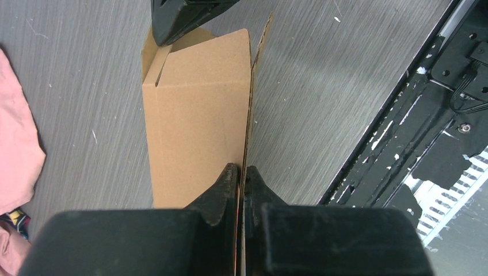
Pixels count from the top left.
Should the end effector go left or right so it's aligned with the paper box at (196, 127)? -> The answer is left.
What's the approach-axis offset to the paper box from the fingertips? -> I'd say 1.0 in.
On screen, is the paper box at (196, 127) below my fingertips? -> No.
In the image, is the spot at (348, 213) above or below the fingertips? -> The spot at (348, 213) appears below the fingertips in the image.
